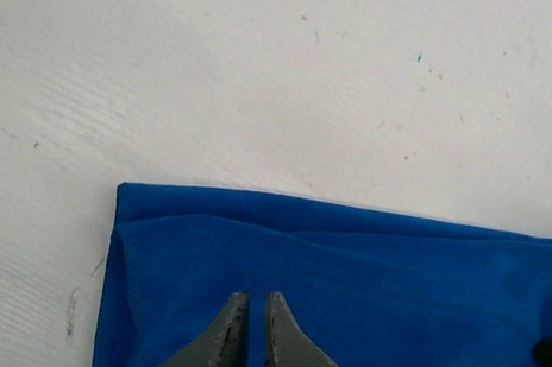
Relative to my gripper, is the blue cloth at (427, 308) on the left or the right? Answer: Horizontally, the blue cloth at (427, 308) is offset from the gripper to the right.
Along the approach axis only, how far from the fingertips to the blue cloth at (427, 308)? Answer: Projected onto the approach axis, the distance from the fingertips to the blue cloth at (427, 308) comes to 6.4 centimetres.
